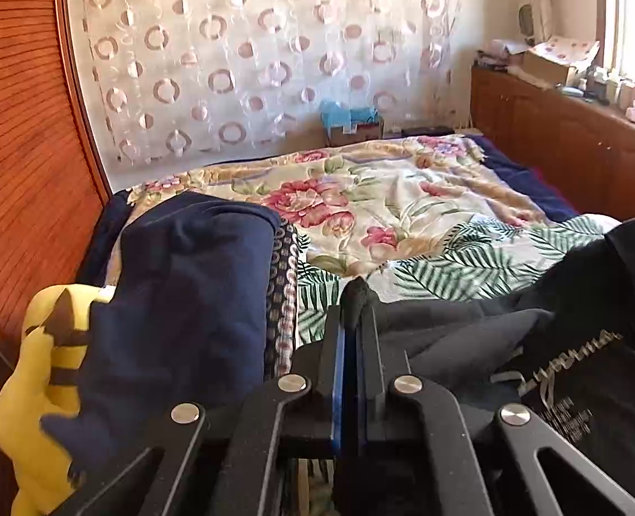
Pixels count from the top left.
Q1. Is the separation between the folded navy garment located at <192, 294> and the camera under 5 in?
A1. No.

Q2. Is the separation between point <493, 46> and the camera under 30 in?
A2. No.

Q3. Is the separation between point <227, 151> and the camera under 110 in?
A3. Yes.

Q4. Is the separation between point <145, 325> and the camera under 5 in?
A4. No.

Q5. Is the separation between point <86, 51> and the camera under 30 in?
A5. No.

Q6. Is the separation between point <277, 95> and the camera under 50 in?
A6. No.

